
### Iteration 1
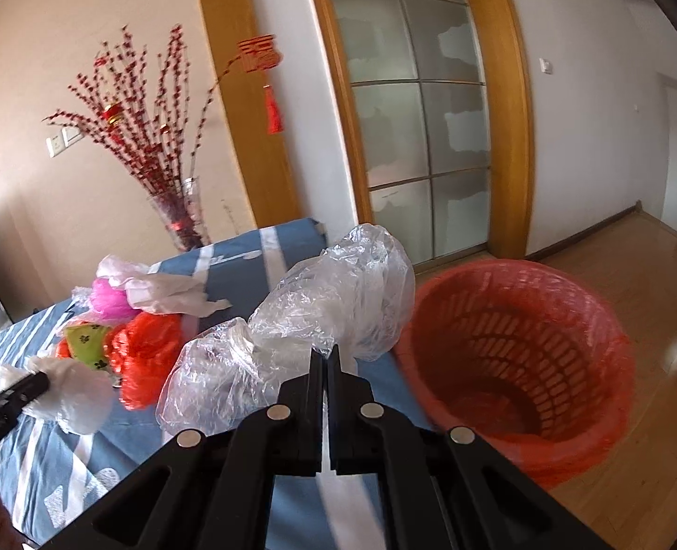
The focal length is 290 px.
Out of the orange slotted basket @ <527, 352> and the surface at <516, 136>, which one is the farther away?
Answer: the surface at <516, 136>
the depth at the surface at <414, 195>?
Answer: 140.5 cm
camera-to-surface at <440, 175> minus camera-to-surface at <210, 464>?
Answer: 133.4 cm
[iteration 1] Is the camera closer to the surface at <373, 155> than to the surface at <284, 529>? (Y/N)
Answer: N

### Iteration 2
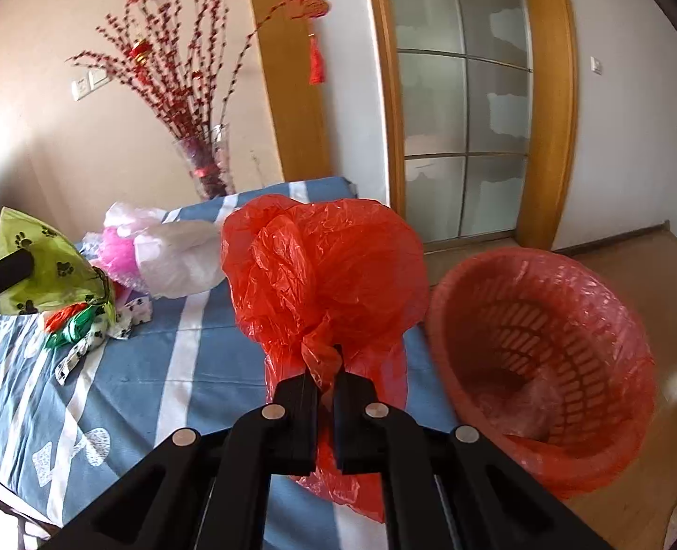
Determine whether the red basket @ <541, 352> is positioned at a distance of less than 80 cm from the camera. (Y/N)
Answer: Y
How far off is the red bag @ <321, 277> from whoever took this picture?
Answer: 11.0 cm
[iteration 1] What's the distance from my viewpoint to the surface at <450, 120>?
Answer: 125.4 cm

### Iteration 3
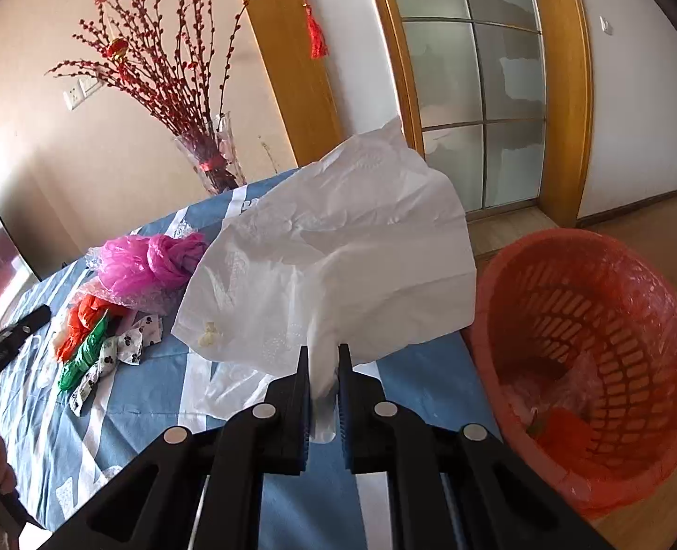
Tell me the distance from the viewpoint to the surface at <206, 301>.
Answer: 13.7 cm
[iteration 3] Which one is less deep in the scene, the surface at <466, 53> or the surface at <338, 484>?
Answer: the surface at <338, 484>
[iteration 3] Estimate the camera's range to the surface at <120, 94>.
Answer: 56.8 cm
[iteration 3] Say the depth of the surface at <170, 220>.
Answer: 47.9 cm
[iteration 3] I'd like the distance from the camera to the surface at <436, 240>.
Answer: 13.4 cm
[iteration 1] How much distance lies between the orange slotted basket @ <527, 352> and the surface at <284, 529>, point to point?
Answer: 40.8 cm
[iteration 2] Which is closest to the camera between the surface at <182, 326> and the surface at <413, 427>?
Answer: the surface at <413, 427>
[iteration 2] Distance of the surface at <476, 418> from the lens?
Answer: 17.0 cm
